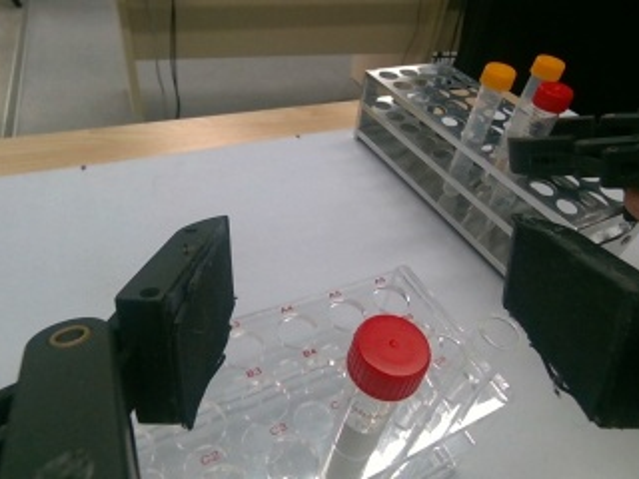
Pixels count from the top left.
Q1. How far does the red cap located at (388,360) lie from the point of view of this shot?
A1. 109 mm

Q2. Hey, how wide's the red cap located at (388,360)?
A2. 19 mm

